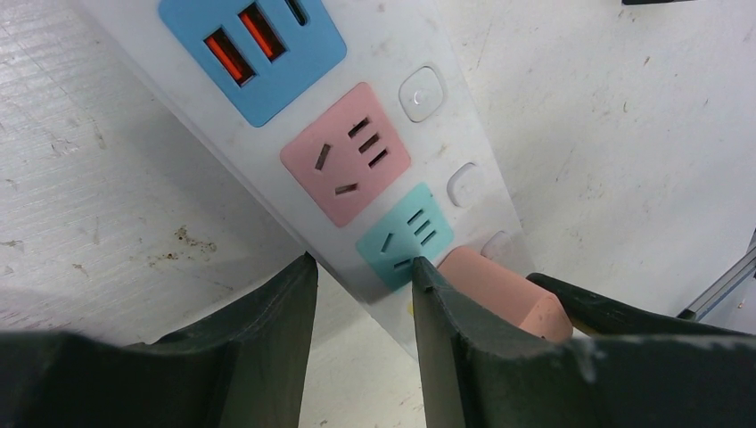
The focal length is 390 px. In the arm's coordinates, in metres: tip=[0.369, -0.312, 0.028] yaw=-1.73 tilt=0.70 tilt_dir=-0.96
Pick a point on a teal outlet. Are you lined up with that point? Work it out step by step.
Teal outlet: pixel (413, 234)
Spot straight below the gripper: (362, 262)
Error right in the image ~ 0.016 m
Error up in the image ~ 0.013 m
Image right, in the arm's axes = (cos(yaw), sin(yaw)) = (cos(-1.73), sin(-1.73)) = (-0.159, -0.987)
Image up, in the arm's axes = (-sin(yaw), cos(yaw)) = (0.987, -0.159)
Move = error right * image right + error up * image up = 0.016 * (-0.159, -0.987) + 0.013 * (0.987, -0.159) = (0.010, -0.018) m
Goal = tip + move = (0.369, -0.312) + (0.010, -0.018) = (0.379, -0.330) m
Distance to move = sqrt(0.010**2 + (-0.018)**2) = 0.021 m
Lined up (within 0.02 m)? 0.021 >= 0.02, so no
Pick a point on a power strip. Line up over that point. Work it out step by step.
Power strip: pixel (313, 86)
Spot straight below the gripper: (362, 262)
Error right in the image ~ -0.020 m
Error up in the image ~ 0.067 m
Image right, in the arm's axes = (cos(yaw), sin(yaw)) = (cos(-1.73), sin(-1.73)) = (-0.159, -0.987)
Image up, in the arm's axes = (-sin(yaw), cos(yaw)) = (0.987, -0.159)
Move = error right * image right + error up * image up = -0.020 * (-0.159, -0.987) + 0.067 * (0.987, -0.159) = (0.069, 0.009) m
Goal = tip + move = (0.369, -0.312) + (0.069, 0.009) = (0.438, -0.303) m
Distance to move = sqrt(0.069**2 + 0.009**2) = 0.070 m
Lined up to begin with (within 0.02 m)? 0.070 >= 0.02, so no
